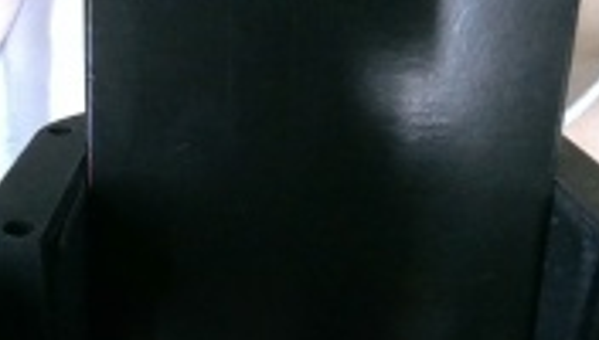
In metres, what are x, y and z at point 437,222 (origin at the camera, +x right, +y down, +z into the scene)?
(0.015, 0.006, 0.083)

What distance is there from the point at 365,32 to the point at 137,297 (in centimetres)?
3.9

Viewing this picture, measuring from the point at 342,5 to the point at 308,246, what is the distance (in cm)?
2.7

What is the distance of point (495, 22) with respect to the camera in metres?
0.079

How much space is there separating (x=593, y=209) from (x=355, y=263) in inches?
1.02

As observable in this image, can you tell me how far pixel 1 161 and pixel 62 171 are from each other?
19.2cm

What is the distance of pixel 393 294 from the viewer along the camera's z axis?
0.085 metres

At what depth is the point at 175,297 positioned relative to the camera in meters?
0.084

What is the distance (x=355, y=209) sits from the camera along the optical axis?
0.271ft

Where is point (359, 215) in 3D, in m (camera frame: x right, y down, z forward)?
(0.006, 0.005, 0.083)

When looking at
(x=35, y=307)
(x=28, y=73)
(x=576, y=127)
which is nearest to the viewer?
(x=35, y=307)

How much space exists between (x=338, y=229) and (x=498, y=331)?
2.2 cm

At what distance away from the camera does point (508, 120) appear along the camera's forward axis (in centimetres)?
8.1

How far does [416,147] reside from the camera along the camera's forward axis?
0.267 feet

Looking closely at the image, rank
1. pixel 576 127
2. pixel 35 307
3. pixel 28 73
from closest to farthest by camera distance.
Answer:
pixel 35 307, pixel 576 127, pixel 28 73

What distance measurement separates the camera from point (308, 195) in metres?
0.082

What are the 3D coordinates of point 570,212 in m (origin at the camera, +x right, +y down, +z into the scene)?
(0.029, 0.005, 0.082)

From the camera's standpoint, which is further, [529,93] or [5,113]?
[5,113]

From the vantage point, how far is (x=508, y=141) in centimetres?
8.2

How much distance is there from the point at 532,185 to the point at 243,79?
0.034m

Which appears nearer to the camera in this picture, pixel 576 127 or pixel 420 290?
pixel 420 290

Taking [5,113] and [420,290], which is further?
[5,113]

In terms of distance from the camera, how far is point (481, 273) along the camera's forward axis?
0.085 metres
